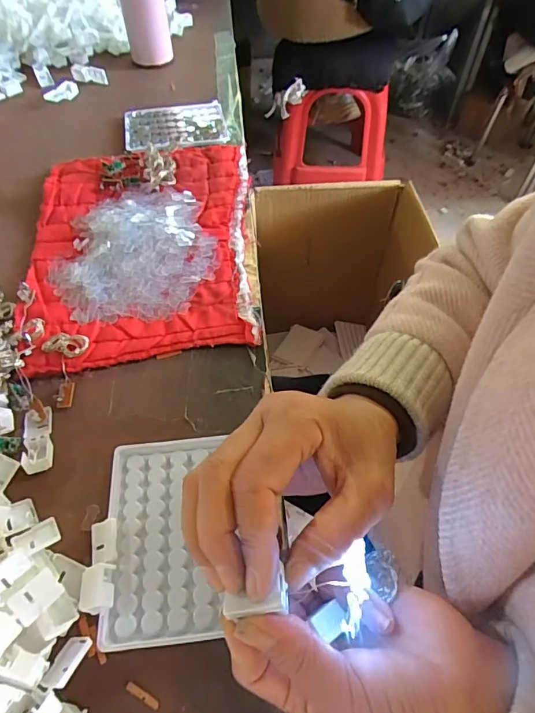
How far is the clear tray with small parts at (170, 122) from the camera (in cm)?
58.7
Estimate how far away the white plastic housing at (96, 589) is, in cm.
27.9
